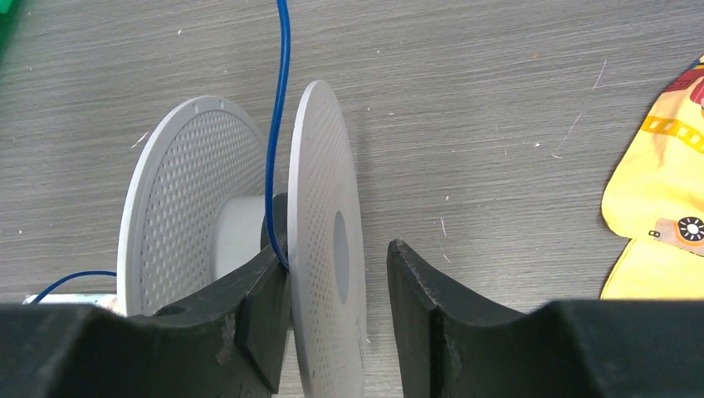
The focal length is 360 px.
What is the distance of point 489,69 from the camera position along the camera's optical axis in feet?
1.046

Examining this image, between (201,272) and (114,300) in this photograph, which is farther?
(114,300)

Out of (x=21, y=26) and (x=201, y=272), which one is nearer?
(x=201, y=272)

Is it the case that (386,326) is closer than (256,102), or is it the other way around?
(386,326)

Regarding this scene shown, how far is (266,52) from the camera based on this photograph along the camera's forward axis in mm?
358

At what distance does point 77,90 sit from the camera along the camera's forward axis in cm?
38.9

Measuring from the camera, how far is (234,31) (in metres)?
0.368

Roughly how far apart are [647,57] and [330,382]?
0.359 m

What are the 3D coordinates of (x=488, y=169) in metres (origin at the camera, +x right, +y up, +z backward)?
(0.120, 0.029, -0.305)

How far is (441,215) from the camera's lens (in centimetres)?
30.6

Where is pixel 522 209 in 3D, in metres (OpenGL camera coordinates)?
(0.145, -0.005, -0.295)

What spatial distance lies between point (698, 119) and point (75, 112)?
0.569 m

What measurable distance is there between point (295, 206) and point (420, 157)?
21.5 centimetres

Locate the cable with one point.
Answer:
(278, 124)

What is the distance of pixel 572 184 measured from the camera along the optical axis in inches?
11.49

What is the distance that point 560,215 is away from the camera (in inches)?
11.40

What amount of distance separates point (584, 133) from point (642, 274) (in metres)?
0.118

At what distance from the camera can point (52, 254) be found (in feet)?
1.185
